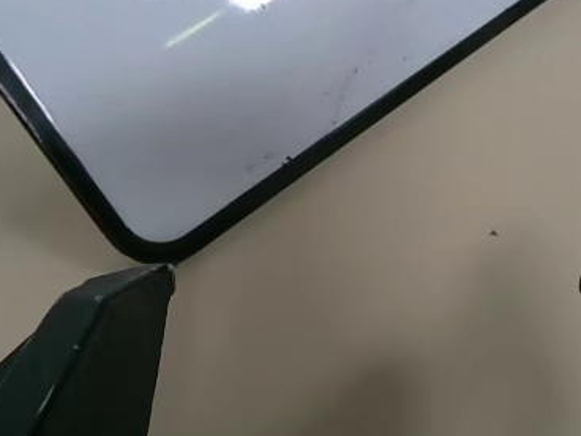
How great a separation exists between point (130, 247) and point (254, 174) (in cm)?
3.0

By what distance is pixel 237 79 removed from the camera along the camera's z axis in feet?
0.44

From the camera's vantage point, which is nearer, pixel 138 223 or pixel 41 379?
pixel 41 379

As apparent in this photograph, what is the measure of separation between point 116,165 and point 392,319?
65 mm

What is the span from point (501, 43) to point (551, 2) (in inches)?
1.00

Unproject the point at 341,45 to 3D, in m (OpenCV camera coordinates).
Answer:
(0.012, -0.040, 0.144)

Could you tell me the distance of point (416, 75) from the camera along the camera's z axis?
5.99 inches

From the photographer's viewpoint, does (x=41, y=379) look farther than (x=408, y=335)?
No

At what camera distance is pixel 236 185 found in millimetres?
133

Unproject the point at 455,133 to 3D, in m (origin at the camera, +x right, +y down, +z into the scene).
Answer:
(0.043, -0.022, 0.159)

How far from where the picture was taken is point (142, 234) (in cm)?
12.4

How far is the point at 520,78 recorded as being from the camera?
170 mm

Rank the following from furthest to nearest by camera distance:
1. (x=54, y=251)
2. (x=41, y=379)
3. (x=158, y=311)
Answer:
(x=54, y=251)
(x=158, y=311)
(x=41, y=379)

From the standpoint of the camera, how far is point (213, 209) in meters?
0.13

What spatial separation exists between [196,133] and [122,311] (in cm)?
5.8

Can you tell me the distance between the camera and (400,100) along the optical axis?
0.494 ft

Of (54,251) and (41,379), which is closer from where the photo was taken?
(41,379)

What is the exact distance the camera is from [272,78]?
5.40 inches

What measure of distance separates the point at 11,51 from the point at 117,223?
0.04 meters

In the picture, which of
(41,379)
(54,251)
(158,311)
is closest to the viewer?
(41,379)

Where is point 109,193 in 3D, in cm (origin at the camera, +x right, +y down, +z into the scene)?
(-3.5, -0.5, 12.2)

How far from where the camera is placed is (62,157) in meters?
0.12

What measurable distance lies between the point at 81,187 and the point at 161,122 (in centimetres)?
2.0
